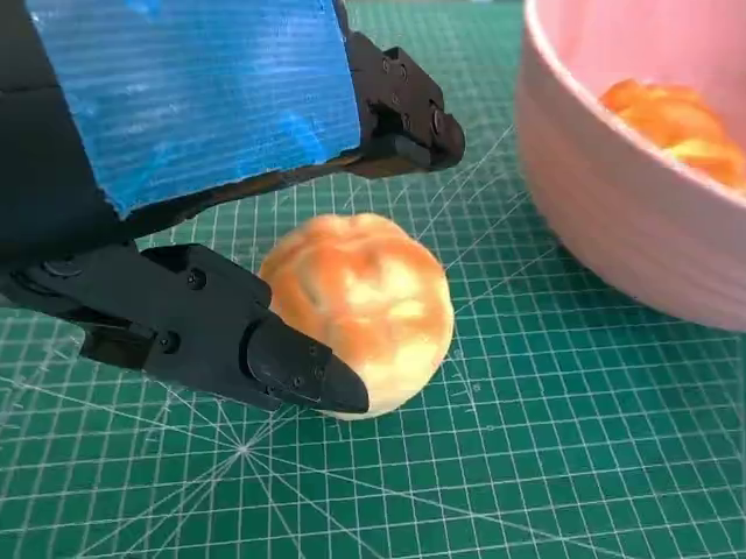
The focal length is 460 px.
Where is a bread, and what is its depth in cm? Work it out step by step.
Pixel: (356, 284)
Endpoints: (317, 216), (415, 394)
Size in the image = √((415 - 317)² + (394 - 216)²) = 203 px
Physical size ≈ 7.2 cm
Distance = focal length × physical size / size in the image = 460 × 7.2 / 203 = 16.3 cm
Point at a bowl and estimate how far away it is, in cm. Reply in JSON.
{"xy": [659, 230], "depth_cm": 13.4}
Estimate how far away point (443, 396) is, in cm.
18.1
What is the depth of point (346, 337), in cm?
14.2
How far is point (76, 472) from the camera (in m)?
0.155
